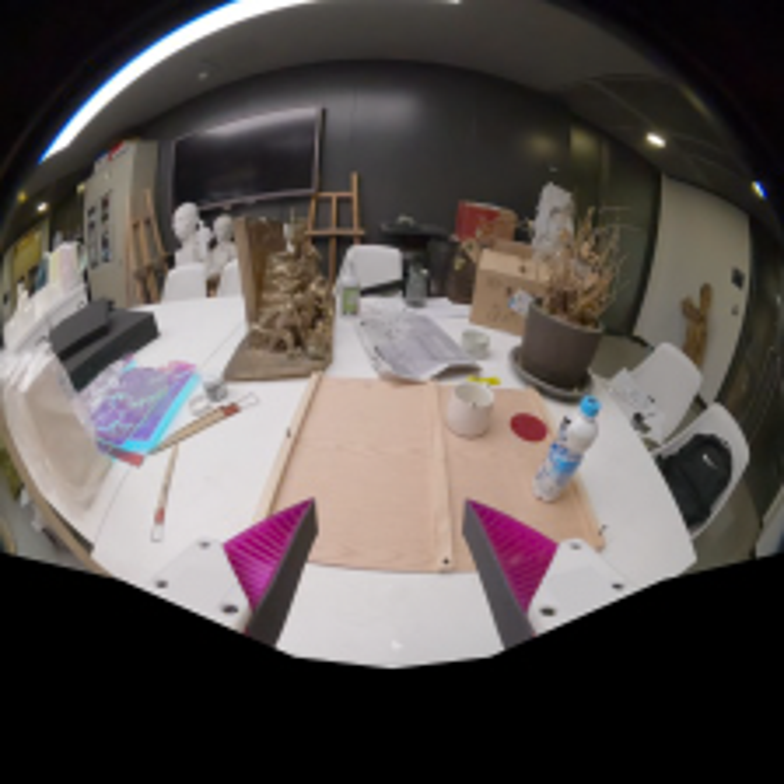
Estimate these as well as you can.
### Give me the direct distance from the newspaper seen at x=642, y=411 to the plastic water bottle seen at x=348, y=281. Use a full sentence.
From the newspaper seen at x=642, y=411 to the plastic water bottle seen at x=348, y=281 it is 147.5 cm.

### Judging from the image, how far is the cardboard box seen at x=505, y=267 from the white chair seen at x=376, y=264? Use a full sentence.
Measured in 3D, the distance from the cardboard box seen at x=505, y=267 to the white chair seen at x=376, y=264 is 112.6 cm.

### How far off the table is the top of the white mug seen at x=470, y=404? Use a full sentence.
Measured up from the table, the highest point of the white mug seen at x=470, y=404 is at 8.2 cm.

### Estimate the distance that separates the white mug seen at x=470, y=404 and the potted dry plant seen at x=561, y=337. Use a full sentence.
The estimated distance from the potted dry plant seen at x=561, y=337 to the white mug seen at x=470, y=404 is 29.0 cm.

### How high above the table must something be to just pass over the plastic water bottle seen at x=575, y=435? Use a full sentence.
Measured up from the table, the highest point of the plastic water bottle seen at x=575, y=435 is at 19.9 cm.

